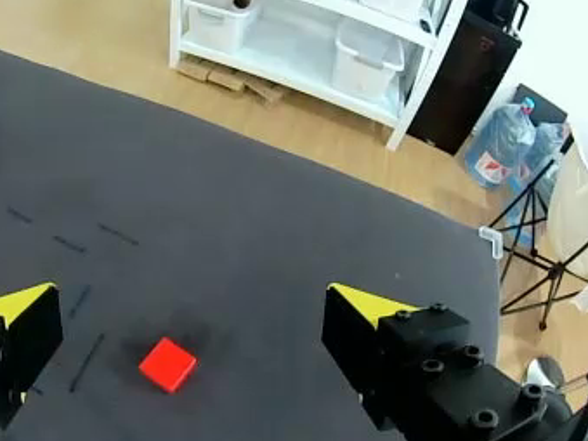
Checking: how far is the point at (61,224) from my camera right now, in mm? around 296 mm
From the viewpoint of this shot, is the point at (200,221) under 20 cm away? no
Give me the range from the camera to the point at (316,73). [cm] around 155.7 cm
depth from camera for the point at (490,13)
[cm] around 125.3 cm
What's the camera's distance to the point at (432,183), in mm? around 1567 mm
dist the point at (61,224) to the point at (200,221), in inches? around 5.3 in
